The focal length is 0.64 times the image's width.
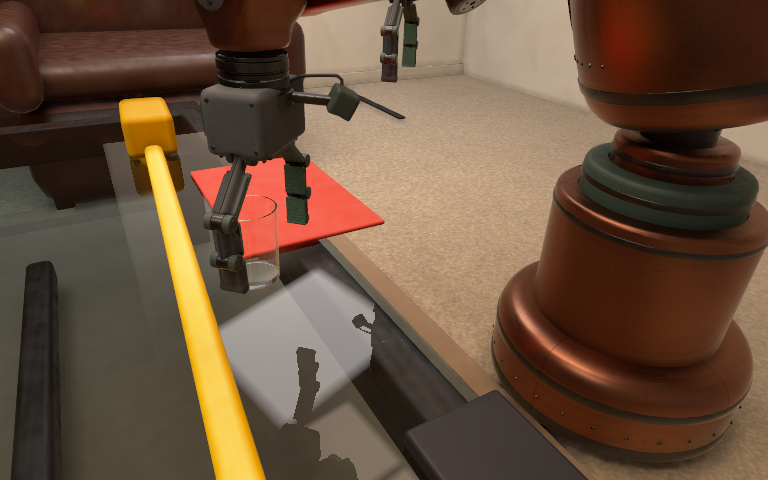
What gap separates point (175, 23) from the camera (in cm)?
244.0

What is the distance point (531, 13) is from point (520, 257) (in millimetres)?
2630

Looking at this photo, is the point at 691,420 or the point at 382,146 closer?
the point at 691,420

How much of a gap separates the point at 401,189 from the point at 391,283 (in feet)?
2.422

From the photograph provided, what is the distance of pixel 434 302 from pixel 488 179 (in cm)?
99.7

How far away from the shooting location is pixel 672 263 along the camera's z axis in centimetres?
82.3

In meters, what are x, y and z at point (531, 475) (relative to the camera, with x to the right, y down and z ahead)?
(0.121, 0.194, 0.409)

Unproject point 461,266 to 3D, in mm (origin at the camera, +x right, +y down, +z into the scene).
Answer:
(248, 85, 1590)

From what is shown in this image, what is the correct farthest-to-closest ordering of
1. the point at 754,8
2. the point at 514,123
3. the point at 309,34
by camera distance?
1. the point at 309,34
2. the point at 514,123
3. the point at 754,8

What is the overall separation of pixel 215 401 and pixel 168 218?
40.1cm

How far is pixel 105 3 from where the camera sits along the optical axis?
89.21 inches

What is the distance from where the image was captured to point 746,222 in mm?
861

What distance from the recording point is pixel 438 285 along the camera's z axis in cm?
149.2

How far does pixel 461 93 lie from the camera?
12.203 feet

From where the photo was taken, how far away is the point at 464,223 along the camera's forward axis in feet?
6.085

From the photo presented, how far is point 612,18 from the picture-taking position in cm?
72.4

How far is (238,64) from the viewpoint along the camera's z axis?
16.41 inches

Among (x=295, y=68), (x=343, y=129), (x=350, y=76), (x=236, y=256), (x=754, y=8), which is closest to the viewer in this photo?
(x=236, y=256)

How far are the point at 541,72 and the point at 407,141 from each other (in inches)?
60.72

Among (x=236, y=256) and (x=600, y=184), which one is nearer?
(x=236, y=256)

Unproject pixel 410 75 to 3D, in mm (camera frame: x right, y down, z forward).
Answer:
(218, -1355, 4096)

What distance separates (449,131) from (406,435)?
8.457ft

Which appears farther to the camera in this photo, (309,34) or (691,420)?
(309,34)
